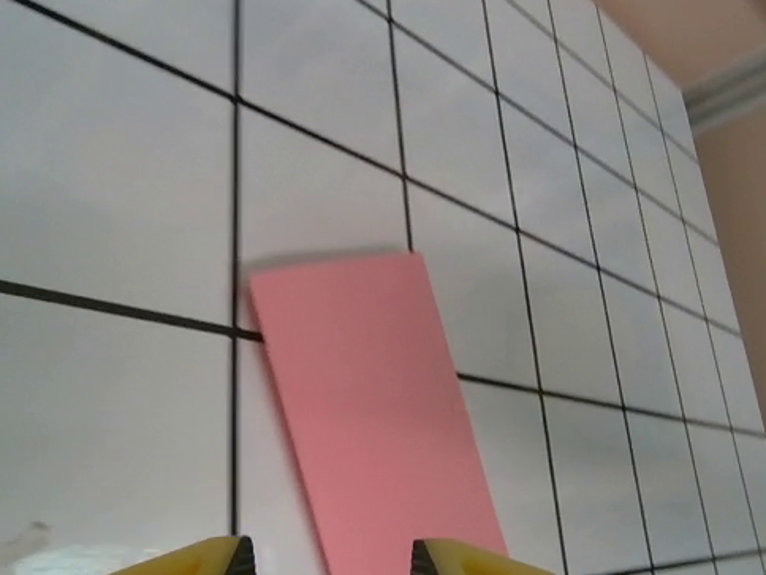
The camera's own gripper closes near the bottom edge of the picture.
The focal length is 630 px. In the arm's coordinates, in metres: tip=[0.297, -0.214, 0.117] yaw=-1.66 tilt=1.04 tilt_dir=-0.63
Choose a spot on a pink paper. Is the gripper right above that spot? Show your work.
Pink paper: pixel (385, 452)
Spot straight below the gripper: (68, 572)
Error right in the picture: about 0.121 m
Error up in the picture: about 0.048 m
Picture right, in the arm's axes = (cos(yaw), sin(yaw)) = (cos(-1.66), sin(-1.66)) = (-0.089, -0.996)
Picture up, in the arm's axes = (-sin(yaw), cos(yaw)) = (0.996, -0.089)
Move = error right * picture right + error up * picture up = 0.121 * (-0.089, -0.996) + 0.048 * (0.996, -0.089) = (0.037, -0.125) m
Target = tip + move = (0.297, -0.214) + (0.037, -0.125) = (0.334, -0.339) m
Distance to move = sqrt(0.037^2 + (-0.125)^2) = 0.130 m
Lined up (within 0.02 m)? 0.130 >= 0.02, so no
